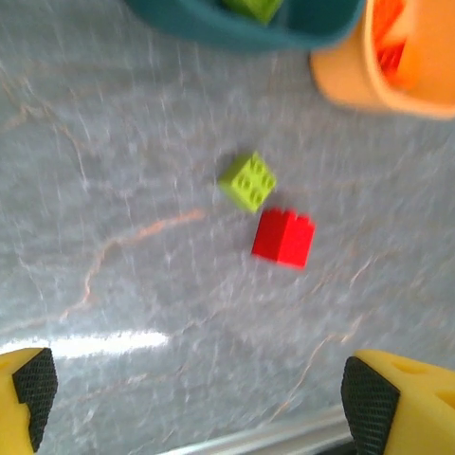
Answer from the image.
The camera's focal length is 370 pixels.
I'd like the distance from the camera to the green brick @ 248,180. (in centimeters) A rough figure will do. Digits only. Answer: 27
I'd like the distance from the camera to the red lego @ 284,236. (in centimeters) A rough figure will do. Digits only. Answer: 28
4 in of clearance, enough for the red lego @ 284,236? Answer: Yes.
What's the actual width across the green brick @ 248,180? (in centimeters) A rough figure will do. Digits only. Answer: 4
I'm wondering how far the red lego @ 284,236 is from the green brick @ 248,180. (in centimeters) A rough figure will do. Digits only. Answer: 5
